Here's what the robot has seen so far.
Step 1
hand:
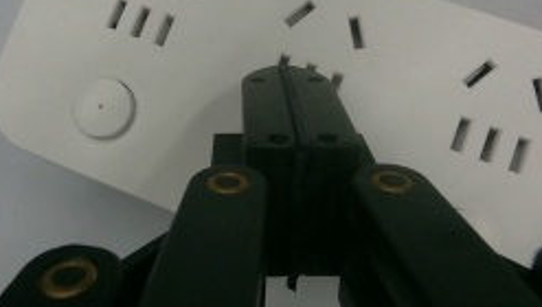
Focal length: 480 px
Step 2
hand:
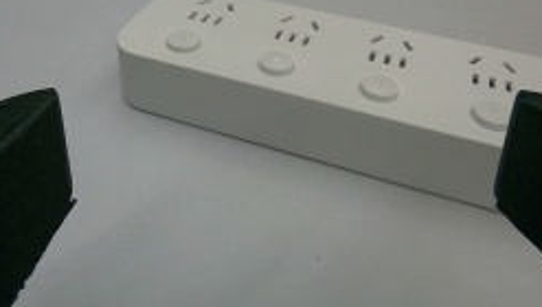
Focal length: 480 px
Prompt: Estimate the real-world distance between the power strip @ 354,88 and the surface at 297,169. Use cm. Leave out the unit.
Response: 4.0

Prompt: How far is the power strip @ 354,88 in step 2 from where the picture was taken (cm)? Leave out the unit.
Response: 18.8

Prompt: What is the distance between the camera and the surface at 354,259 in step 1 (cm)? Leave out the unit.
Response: 8.2

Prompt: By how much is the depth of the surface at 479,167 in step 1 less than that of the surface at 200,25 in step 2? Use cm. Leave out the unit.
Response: 10.9

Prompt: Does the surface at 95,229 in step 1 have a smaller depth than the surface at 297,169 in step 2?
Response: yes

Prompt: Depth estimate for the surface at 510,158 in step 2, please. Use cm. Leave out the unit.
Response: 9.2

